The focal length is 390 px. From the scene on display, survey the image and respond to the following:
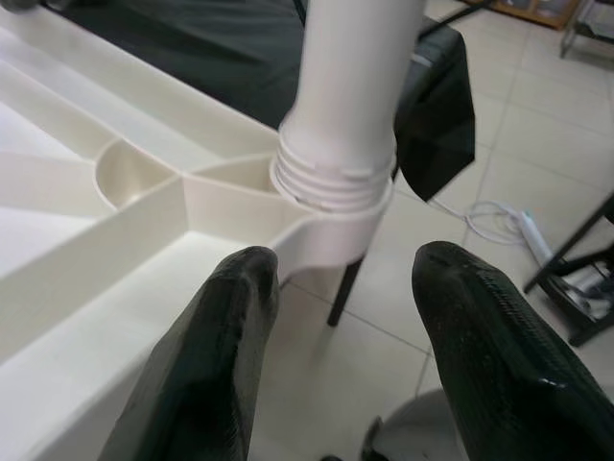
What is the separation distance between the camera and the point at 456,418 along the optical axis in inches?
2.92

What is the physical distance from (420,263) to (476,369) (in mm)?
34

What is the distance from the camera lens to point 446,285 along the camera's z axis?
82 mm

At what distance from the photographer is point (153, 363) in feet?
0.209

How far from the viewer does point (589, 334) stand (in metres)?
0.943

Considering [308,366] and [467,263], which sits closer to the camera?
[467,263]

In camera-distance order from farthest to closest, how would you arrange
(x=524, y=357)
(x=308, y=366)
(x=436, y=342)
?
1. (x=308, y=366)
2. (x=436, y=342)
3. (x=524, y=357)

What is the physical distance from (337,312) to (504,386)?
2.940ft

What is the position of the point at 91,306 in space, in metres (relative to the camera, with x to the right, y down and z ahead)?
(-0.093, 0.033, 0.165)

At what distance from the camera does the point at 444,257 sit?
0.088 metres

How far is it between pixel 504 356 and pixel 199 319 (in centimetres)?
5.0

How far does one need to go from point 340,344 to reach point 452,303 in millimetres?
890

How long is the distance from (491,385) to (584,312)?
3.687 ft

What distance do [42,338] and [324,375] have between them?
0.791 meters

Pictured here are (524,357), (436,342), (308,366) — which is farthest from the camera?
(308,366)

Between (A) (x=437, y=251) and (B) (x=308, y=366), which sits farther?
(B) (x=308, y=366)

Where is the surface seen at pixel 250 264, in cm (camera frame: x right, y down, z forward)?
(-1.3, 0.8, 8.7)

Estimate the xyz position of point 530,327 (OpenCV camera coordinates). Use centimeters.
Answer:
(3.6, 1.6, 6.3)

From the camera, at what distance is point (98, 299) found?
0.169 metres

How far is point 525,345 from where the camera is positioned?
0.061 metres

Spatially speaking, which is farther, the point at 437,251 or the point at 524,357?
the point at 437,251

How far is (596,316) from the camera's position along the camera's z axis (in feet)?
3.148

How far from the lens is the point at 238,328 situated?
6.6 cm
